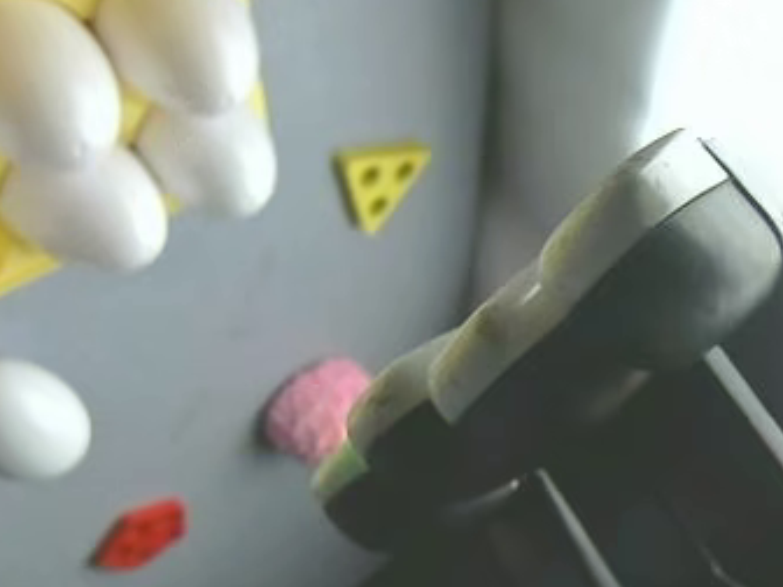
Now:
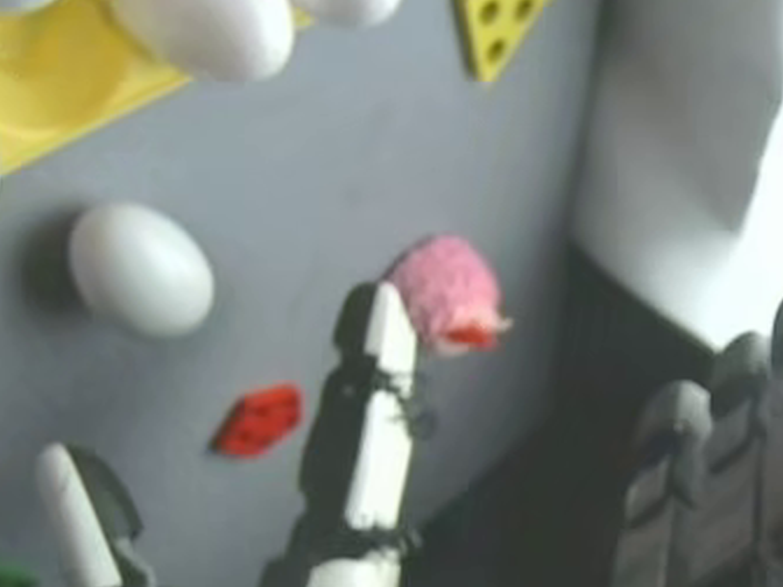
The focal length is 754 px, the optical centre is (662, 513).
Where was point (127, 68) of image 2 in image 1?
[5, 257]
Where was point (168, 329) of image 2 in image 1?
[45, 471]
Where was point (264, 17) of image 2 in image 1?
[138, 219]
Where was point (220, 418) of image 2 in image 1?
[99, 536]
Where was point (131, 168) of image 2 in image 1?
[12, 326]
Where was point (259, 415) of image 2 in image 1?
[141, 530]
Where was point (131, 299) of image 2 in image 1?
[6, 449]
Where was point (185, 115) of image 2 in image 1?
[67, 278]
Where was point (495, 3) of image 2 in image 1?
[375, 169]
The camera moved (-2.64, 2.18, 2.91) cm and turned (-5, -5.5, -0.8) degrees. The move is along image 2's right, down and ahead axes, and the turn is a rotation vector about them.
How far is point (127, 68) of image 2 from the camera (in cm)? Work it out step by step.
Same point in image 1: (5, 257)
Lens distortion: too large to triangulate
Depth ≈ 19.7 cm
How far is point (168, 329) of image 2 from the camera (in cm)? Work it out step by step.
Same point in image 1: (45, 471)
Lens distortion: small
Corrected for the turn = (45, 471) rotated by (5, 5.5, 0.8) degrees = (154, 402)
Parallax in y = 402 - 329 = 73 px
Pixels from centre = 402 - 513 = -111 px
Depth = (focal length · move down - pixels from centre · move ahead) / parallax = (754 · 2.18 - (-111) · 2.91) / 73 = (1643.72 - (-323.01)) / 73 = 1966.73 / 73 = 26.9 cm
